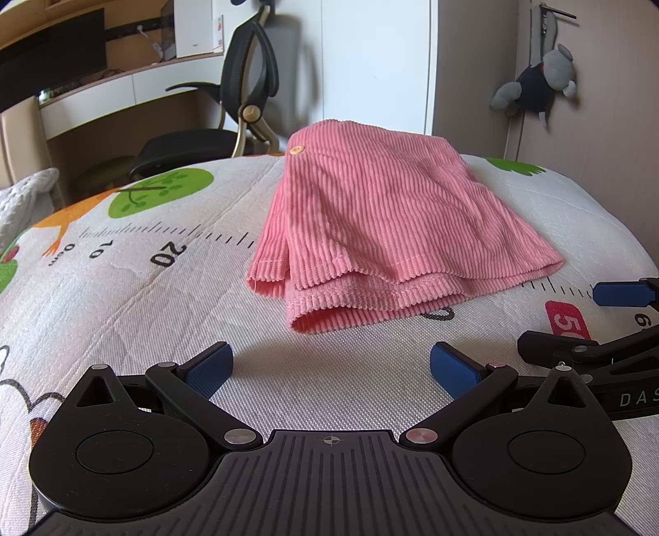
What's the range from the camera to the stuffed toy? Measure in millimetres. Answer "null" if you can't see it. 651 mm
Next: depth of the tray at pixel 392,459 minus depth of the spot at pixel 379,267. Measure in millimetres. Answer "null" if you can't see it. null
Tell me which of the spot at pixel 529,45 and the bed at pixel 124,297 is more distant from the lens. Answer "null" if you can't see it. the spot at pixel 529,45
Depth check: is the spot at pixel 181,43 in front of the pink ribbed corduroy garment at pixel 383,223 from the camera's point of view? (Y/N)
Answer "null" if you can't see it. N
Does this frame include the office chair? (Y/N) Y
